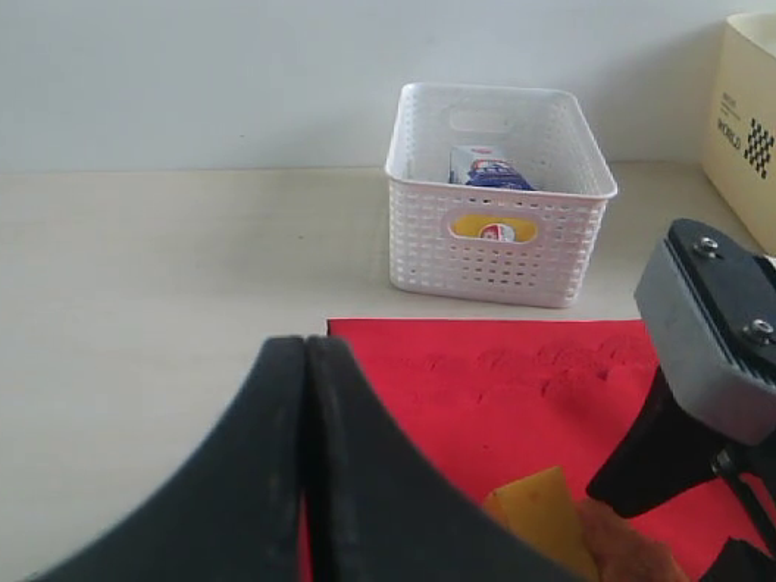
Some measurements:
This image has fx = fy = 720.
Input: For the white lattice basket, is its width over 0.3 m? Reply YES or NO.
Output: NO
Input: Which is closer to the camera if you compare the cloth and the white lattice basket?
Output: the cloth
